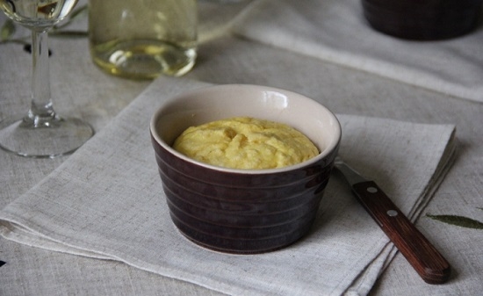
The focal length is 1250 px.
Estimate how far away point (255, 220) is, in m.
0.633
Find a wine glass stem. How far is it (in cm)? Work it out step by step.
Position in the image: (40, 84)
Edge pixels: (39, 31), (41, 126)
Size in the image = √((41 − 39)² + (126 − 31)²) = 95 px
Physical size ≈ 5.8 cm
Depth = focal length × physical size ÷ size in the image = 1250 × 5.8 ÷ 95 = 76.3 cm
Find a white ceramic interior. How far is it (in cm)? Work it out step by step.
Position in the image: (248, 107)
Edge pixels: (155, 112), (338, 121)
Size in the image = √((338 − 155)² + (121 − 112)²) = 183 px
Physical size ≈ 10.2 cm
Depth = focal length × physical size ÷ size in the image = 1250 × 10.2 ÷ 183 = 69.7 cm
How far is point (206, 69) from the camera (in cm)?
86.8
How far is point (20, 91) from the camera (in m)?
0.818
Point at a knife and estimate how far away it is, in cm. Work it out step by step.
Position in the image: (397, 227)
Edge pixels: (335, 158), (445, 281)
Size in the image = √((445 − 335)² + (281 − 158)²) = 165 px
Physical size ≈ 8.6 cm
Depth = focal length × physical size ÷ size in the image = 1250 × 8.6 ÷ 165 = 65.2 cm
